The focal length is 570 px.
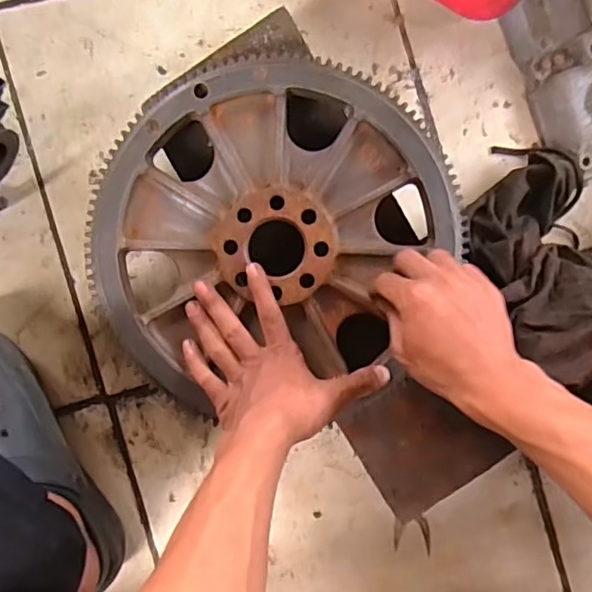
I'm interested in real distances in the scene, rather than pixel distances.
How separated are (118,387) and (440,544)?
1.229ft

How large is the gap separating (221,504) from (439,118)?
47.5cm

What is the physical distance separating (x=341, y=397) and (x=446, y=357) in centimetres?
9.0

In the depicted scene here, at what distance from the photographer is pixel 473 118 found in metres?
0.623

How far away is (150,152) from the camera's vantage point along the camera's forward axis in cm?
48.6

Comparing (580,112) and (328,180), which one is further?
(580,112)

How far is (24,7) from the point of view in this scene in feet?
1.873

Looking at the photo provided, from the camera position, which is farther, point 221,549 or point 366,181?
point 366,181

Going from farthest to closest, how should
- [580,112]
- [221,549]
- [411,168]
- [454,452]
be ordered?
[580,112] → [454,452] → [411,168] → [221,549]

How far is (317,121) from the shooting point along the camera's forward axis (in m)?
0.529

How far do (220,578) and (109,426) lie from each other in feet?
1.063

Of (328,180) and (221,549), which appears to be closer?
(221,549)

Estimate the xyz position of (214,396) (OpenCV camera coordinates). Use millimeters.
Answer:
(-68, 83, 472)

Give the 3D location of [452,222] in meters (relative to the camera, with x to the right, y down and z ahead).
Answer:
(0.132, -0.062, 0.479)

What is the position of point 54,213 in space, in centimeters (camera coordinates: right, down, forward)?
(-24.1, -8.3, 56.9)

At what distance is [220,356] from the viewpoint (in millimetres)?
474

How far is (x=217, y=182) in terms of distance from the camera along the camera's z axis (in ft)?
1.617

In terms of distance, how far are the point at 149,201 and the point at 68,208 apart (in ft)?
0.431

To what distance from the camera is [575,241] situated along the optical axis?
63.1 centimetres

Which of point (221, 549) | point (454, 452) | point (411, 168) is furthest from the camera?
point (454, 452)

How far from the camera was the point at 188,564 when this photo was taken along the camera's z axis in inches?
11.16

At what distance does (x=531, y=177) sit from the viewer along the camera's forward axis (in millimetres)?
585

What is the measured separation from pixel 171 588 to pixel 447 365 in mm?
223
